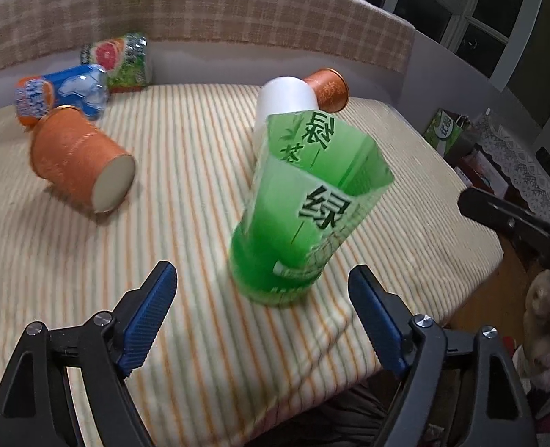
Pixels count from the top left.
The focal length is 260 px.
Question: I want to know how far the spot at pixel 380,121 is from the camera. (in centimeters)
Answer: The camera is 42 centimeters from the spot at pixel 380,121.

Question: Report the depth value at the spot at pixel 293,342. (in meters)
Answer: Its depth is about 0.17 meters.

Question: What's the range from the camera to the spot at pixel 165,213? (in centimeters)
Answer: Roughly 20 centimeters.

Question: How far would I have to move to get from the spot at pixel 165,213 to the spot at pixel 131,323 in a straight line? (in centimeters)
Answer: That's roughly 14 centimeters.

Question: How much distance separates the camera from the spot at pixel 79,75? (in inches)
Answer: Its depth is about 8 inches.

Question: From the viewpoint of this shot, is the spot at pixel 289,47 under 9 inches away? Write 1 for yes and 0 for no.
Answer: 0

